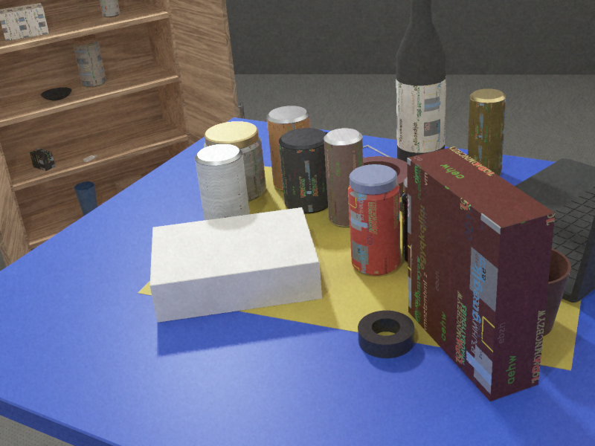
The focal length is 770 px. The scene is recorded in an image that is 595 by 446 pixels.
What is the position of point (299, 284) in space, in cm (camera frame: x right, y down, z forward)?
(0.2, 7.5, 94.1)

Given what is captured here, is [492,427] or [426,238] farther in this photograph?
[426,238]

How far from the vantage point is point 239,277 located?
3.035ft

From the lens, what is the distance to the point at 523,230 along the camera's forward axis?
0.691 metres

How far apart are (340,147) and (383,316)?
0.265 meters

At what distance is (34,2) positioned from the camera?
2.309 m

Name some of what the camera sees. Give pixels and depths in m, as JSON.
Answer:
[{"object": "can", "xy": [486, 128], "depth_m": 1.156}, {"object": "jar", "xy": [374, 219], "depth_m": 0.946}, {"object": "box", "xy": [233, 264], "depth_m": 0.938}]

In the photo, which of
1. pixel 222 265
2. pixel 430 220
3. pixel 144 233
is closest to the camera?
pixel 430 220

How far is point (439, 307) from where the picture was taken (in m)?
0.836

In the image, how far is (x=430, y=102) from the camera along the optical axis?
1176 millimetres

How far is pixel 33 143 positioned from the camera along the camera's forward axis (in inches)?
97.29

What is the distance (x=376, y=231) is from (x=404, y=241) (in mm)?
60

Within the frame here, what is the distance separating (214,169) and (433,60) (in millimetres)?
370

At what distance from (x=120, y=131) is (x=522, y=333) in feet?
6.775

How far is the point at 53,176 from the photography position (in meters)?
2.331

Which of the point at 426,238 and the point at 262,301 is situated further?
the point at 262,301

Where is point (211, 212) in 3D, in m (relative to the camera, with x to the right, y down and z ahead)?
(-0.120, -0.014, 1.084)

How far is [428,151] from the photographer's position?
1.215m
